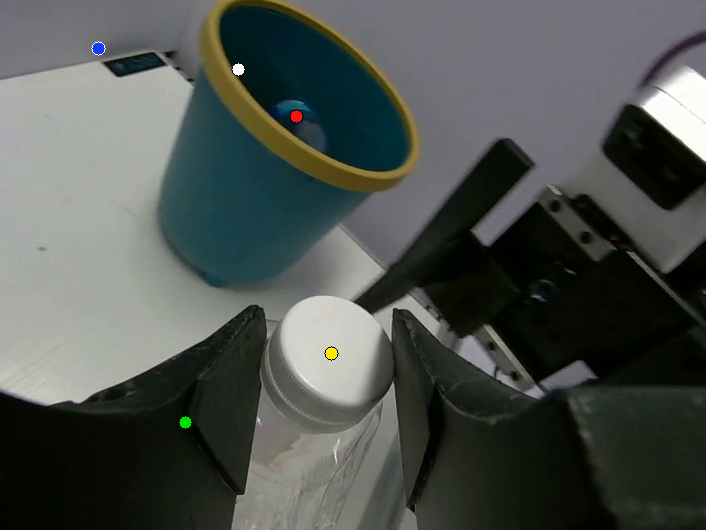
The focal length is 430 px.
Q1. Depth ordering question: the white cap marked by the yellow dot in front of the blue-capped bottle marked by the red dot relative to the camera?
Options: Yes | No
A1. Yes

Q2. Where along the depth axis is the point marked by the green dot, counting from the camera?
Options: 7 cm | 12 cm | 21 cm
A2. 7 cm

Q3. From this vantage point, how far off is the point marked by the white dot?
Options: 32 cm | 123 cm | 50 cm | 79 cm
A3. 50 cm

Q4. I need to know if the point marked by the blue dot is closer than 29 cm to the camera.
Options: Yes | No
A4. No

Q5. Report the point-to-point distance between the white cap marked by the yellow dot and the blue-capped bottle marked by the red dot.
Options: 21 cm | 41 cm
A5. 41 cm

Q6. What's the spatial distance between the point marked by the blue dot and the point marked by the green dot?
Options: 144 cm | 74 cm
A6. 74 cm

